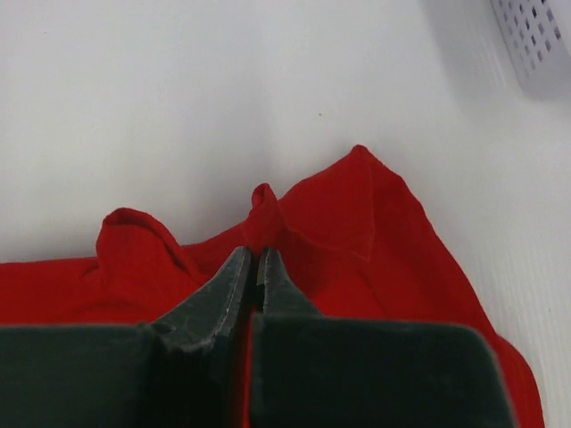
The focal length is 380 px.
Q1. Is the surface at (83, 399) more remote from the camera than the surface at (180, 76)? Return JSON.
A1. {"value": false}

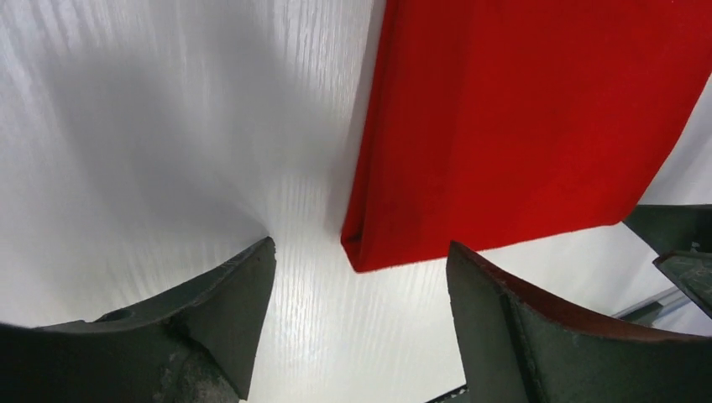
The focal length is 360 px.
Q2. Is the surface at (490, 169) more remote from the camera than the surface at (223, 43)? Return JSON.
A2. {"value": true}

